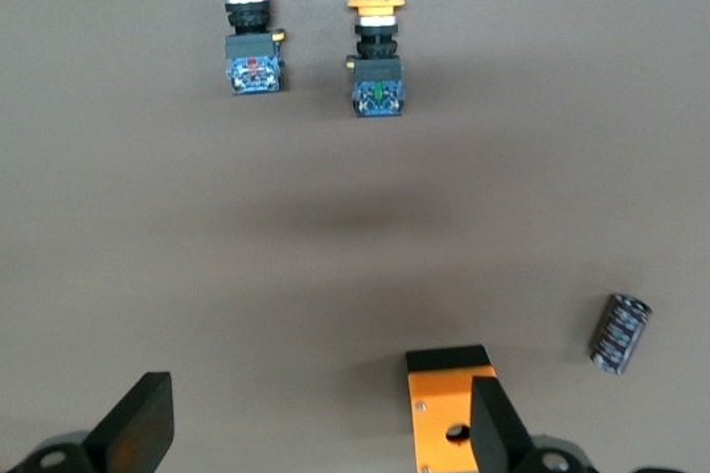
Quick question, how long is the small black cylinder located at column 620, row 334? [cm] 7
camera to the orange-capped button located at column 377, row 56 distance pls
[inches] 14
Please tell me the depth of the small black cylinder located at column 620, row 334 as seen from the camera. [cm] 42
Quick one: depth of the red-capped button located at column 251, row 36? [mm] 342
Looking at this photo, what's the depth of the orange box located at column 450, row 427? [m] 0.41
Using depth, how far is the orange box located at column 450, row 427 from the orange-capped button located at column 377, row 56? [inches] 11
